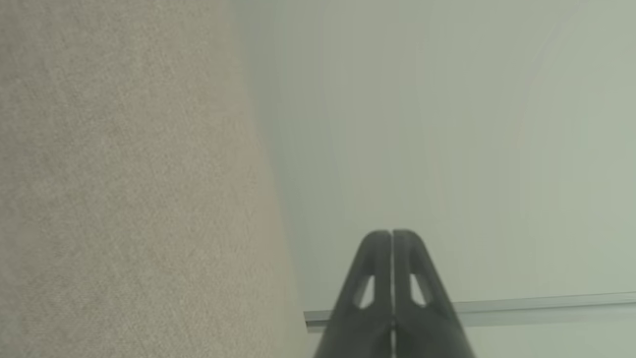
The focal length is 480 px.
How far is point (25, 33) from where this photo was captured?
0.636ft

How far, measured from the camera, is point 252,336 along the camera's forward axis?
37.1cm

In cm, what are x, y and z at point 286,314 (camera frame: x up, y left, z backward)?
(-12.9, 2.9, -46.5)

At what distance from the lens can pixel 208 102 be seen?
0.343 meters

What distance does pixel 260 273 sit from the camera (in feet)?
1.329

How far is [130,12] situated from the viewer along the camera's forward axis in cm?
26.3

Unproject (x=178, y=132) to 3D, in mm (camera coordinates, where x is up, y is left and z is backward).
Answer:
(27, 79, -295)

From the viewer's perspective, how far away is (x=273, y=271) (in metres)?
0.437

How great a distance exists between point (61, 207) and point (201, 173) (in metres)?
0.121

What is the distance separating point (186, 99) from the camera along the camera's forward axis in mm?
311

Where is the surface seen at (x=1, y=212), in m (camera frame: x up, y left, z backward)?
(-0.012, 0.105, -0.178)

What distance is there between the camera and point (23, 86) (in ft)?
0.627

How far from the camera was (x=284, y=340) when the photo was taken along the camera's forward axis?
1.466ft

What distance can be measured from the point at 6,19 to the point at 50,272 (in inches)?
3.60

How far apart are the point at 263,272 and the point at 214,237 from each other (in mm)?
100
